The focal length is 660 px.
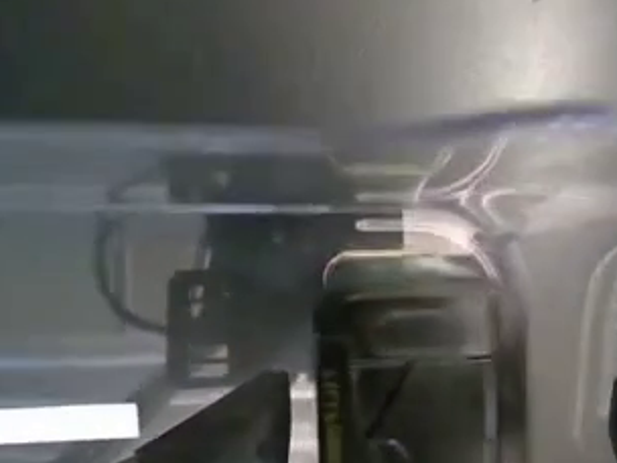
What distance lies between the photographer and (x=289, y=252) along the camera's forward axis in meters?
0.175

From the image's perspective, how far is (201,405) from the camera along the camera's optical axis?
0.574 feet

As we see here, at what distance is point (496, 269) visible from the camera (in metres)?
0.174

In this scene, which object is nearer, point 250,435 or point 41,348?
point 250,435

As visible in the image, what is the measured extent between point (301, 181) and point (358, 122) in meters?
0.021

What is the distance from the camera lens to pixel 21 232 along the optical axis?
178 mm

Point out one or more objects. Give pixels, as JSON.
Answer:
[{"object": "dark blackish-green spice jar", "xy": [406, 457]}]

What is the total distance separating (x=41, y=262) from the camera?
0.582ft

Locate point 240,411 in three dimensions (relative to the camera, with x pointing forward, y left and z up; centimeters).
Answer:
(9.0, 0.9, -2.5)

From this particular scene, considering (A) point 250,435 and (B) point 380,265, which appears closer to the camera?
(A) point 250,435

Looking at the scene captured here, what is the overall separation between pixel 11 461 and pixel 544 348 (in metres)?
0.145

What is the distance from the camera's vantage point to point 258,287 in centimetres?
17.5

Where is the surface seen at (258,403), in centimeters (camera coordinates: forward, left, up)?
(9.4, 0.7, -2.5)

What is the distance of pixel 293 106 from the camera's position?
17.6cm

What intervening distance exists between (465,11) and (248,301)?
95 millimetres

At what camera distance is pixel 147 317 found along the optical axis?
0.176 m
